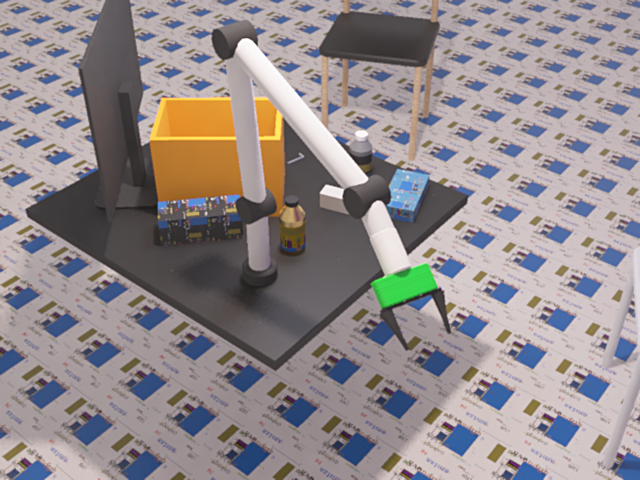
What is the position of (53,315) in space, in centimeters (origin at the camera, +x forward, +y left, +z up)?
(273.5, 88.5, -25.1)

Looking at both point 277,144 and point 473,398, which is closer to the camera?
point 277,144

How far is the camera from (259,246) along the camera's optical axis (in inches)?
69.68

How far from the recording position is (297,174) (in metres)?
2.175

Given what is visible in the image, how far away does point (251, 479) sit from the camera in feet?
7.309

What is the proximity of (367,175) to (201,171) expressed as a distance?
454 millimetres

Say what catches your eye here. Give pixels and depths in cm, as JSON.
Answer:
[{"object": "box", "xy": [332, 199], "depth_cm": 202.8}]

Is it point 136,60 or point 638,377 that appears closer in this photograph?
point 638,377

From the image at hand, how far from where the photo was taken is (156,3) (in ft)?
15.818

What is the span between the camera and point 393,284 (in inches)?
55.73

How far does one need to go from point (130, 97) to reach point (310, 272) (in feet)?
1.989

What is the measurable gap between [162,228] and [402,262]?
70.4 centimetres

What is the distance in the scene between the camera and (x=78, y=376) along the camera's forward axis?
8.273 ft

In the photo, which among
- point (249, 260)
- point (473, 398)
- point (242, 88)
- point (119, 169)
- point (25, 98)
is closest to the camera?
point (242, 88)

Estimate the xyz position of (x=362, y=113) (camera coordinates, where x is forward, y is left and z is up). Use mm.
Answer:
(3798, -196, 584)

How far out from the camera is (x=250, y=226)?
1741 millimetres

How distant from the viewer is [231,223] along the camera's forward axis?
1929 mm

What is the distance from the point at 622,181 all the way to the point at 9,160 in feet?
8.375
